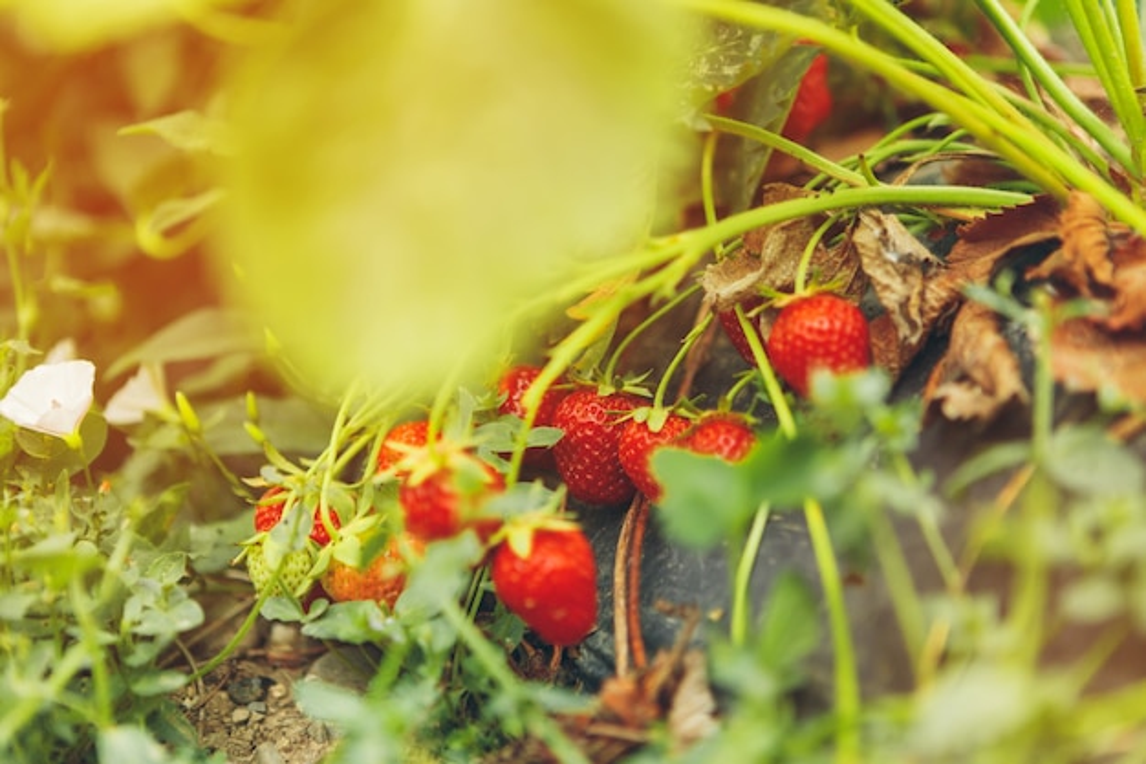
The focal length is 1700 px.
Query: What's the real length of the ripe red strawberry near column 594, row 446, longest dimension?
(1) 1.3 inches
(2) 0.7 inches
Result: 1
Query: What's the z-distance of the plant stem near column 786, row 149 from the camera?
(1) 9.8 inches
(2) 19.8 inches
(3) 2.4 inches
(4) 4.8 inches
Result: 2
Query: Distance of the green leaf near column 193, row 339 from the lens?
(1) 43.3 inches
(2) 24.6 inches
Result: 2
